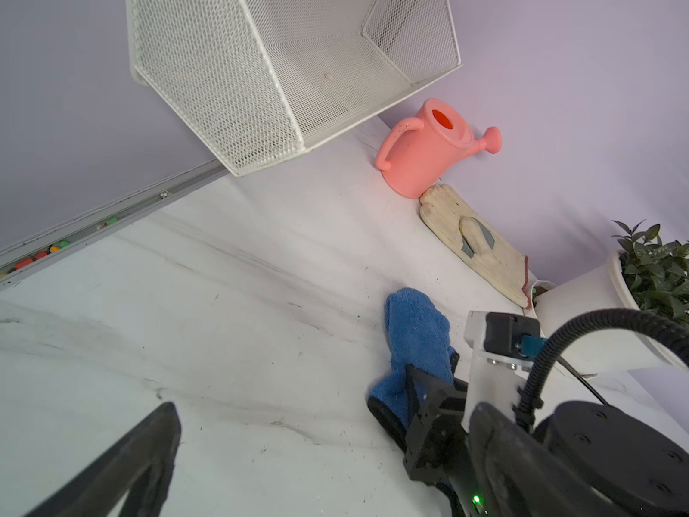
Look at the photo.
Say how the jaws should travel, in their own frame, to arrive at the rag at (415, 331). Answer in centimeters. Right: 9.8 centimeters, down: 13.4 centimeters, forward: 19.6 centimeters
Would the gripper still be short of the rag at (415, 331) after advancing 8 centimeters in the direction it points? Yes
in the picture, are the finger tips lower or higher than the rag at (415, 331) Lower
